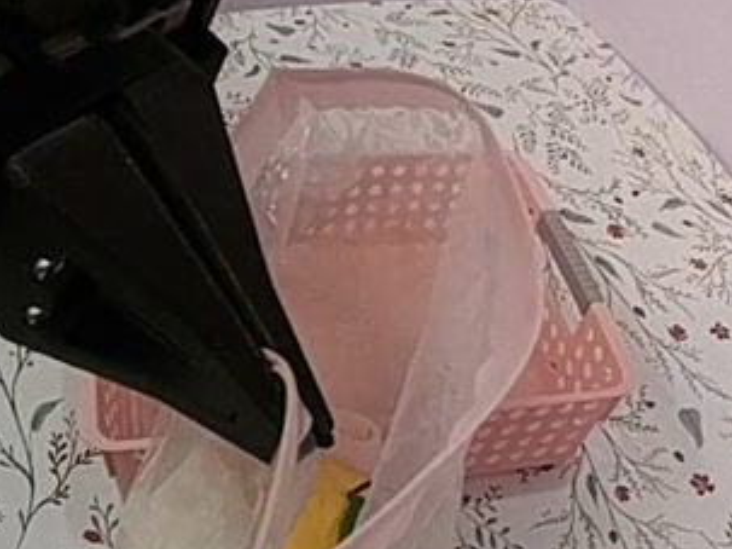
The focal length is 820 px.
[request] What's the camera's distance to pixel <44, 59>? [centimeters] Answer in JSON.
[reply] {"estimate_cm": 13.9}
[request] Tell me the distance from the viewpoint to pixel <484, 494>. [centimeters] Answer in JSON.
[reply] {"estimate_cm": 46.3}
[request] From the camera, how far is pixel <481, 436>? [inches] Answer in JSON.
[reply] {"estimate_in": 16.9}
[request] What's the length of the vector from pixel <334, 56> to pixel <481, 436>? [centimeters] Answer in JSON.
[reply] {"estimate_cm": 46.8}
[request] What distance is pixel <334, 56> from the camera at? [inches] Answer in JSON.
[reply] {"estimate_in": 30.7}
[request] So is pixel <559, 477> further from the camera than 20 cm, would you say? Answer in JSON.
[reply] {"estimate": true}
